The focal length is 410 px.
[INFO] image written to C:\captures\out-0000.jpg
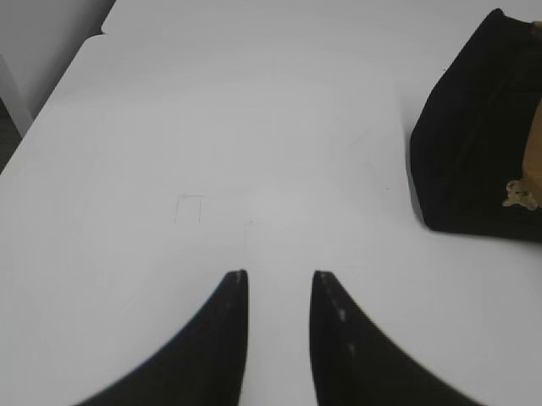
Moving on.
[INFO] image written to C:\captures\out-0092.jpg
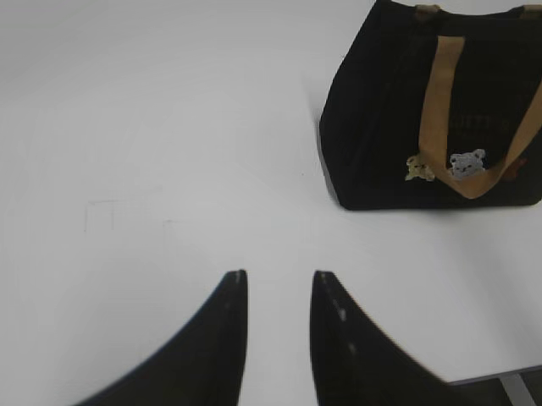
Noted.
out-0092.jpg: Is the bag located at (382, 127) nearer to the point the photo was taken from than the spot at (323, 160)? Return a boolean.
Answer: True
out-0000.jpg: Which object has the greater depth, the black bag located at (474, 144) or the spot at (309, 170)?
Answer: The spot at (309, 170)
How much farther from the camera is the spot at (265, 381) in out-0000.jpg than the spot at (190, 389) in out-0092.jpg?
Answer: 23.2 cm
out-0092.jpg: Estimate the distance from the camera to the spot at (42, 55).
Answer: 54.1 cm
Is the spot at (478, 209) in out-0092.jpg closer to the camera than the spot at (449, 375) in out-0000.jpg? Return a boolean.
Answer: False
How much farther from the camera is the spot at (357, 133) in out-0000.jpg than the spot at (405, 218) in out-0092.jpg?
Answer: 7.1 cm
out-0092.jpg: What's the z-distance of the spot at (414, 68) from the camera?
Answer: 32.9 cm
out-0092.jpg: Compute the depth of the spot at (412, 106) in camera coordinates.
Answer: 35.1 cm
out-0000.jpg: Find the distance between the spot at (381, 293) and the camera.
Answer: 34.6 cm
